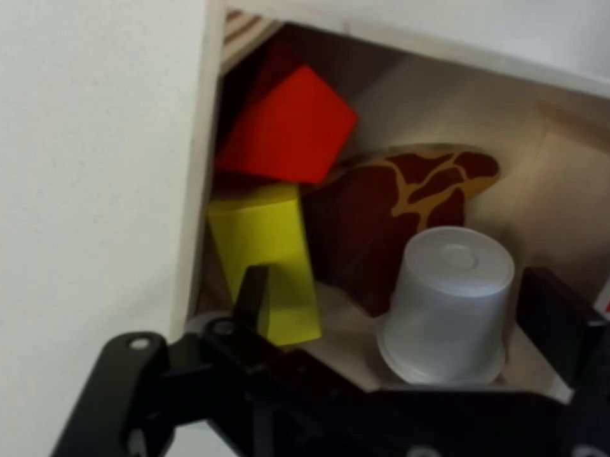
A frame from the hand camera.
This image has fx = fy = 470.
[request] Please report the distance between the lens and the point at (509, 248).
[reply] 19 centimetres.
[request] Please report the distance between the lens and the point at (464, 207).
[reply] 18 centimetres.
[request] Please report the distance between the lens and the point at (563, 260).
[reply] 16 centimetres.
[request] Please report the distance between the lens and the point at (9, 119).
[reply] 17 centimetres.
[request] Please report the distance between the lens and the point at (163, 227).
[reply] 19 centimetres.
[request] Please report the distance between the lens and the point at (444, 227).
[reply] 18 centimetres.
